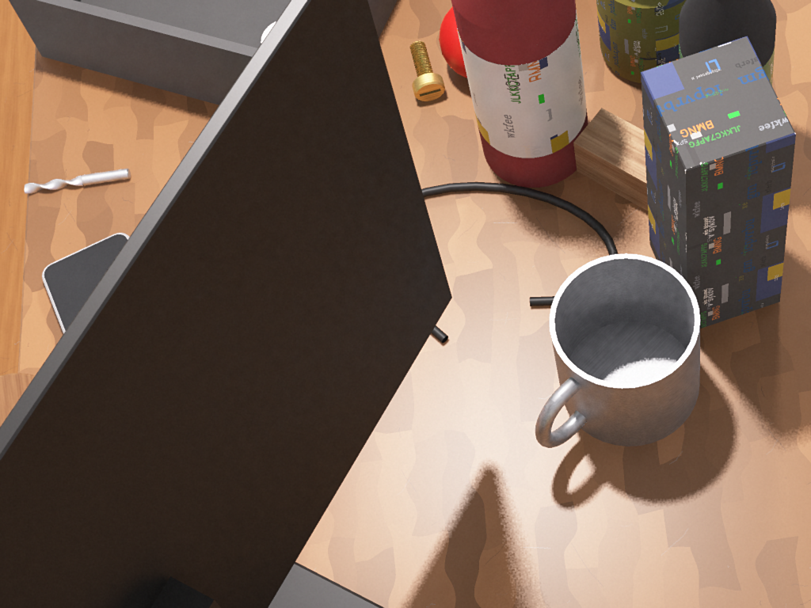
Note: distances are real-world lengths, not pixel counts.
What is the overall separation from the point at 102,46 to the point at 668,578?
565 millimetres

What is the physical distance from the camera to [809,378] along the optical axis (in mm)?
1086

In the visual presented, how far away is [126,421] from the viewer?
0.696 meters

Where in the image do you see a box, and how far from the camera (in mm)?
[718,177], 947 mm

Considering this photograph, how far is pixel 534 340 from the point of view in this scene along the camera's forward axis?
1128mm

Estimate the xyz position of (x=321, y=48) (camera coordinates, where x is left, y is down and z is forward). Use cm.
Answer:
(3.6, -10.9, 72.0)

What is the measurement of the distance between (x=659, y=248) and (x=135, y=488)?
0.491m

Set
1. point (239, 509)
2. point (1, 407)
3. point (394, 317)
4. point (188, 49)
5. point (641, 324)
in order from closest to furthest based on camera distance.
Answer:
point (239, 509), point (394, 317), point (1, 407), point (641, 324), point (188, 49)

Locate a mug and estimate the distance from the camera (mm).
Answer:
(622,343), 1113 mm

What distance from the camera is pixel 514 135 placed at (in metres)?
1.123

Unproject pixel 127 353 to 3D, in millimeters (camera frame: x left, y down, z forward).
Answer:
(111, 20, 674)

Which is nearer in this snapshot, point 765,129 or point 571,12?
point 765,129

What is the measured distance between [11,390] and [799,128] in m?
0.560

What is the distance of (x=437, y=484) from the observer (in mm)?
1092

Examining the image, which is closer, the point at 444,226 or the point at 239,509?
the point at 239,509

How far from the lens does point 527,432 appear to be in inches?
43.27

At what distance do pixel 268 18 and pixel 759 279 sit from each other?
17.20 inches

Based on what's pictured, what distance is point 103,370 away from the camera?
2.172 feet

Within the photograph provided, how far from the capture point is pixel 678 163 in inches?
37.17
